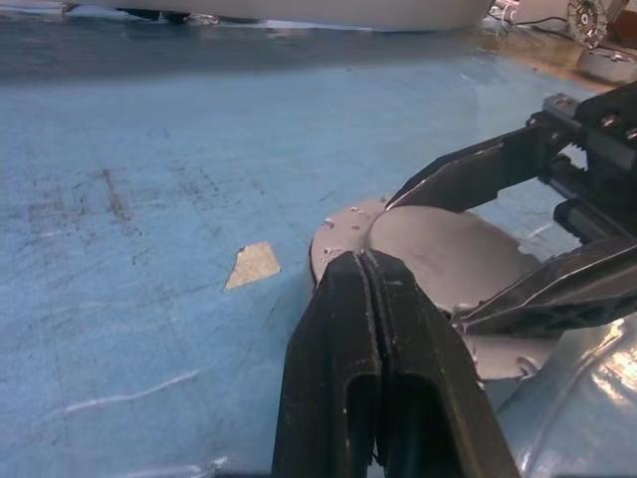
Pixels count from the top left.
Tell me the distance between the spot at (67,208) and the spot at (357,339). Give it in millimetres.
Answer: 195
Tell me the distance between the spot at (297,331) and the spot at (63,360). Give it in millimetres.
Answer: 110
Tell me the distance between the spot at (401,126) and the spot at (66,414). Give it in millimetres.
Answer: 316
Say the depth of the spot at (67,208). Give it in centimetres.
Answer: 20.0
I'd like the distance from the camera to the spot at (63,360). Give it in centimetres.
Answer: 13.6
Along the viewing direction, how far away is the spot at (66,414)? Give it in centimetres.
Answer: 12.3
